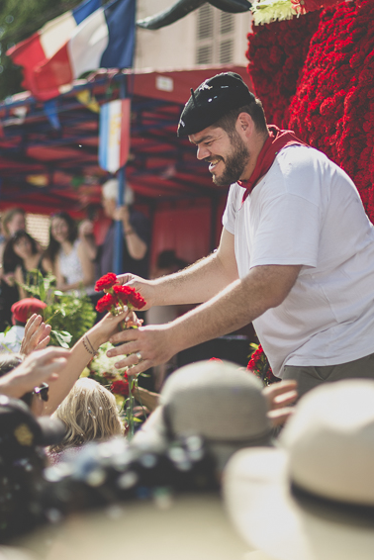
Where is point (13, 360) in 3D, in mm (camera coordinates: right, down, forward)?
(-483, 223, 2315)

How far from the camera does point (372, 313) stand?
2.86 meters

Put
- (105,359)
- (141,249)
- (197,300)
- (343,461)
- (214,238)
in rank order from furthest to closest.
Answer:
(214,238), (141,249), (105,359), (197,300), (343,461)

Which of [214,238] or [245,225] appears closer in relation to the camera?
[245,225]

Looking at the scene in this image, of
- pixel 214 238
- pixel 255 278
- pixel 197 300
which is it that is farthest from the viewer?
pixel 214 238

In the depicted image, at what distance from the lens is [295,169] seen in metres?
2.77

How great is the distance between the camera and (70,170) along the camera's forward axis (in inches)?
504

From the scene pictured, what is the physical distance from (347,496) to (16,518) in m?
0.67

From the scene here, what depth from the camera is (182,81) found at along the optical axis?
788cm

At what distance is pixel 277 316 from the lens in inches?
116

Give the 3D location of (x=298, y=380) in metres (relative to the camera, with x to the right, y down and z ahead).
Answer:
(0.37, 0.33, 2.86)

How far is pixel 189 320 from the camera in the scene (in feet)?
8.38

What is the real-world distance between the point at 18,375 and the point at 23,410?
0.23 meters

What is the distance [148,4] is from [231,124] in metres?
10.7

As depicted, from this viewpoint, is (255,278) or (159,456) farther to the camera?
(255,278)

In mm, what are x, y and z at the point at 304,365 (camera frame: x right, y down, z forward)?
(393, 285, 2857)

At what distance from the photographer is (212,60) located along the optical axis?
469 inches

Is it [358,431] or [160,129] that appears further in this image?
[160,129]

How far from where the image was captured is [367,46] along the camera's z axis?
12.0ft

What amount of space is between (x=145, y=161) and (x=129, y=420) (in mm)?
8194

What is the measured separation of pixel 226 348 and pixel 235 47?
643 centimetres

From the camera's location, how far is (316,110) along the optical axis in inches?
150

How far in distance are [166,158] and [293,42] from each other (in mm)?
7027
